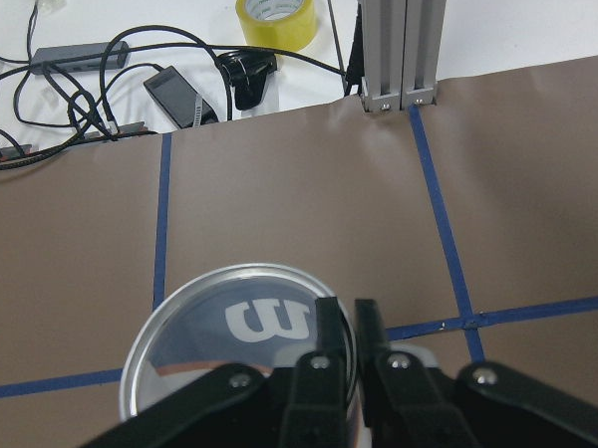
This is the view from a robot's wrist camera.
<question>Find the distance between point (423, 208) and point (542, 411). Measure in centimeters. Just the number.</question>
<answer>31.5</answer>
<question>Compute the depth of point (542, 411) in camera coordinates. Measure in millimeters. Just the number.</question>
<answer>93</answer>
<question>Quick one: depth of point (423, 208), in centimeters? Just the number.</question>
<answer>39.8</answer>
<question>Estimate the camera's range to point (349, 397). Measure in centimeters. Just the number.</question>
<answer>12.4</answer>
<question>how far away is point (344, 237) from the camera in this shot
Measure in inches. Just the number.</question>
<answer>15.7</answer>
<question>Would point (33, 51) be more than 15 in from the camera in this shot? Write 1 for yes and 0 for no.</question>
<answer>1</answer>
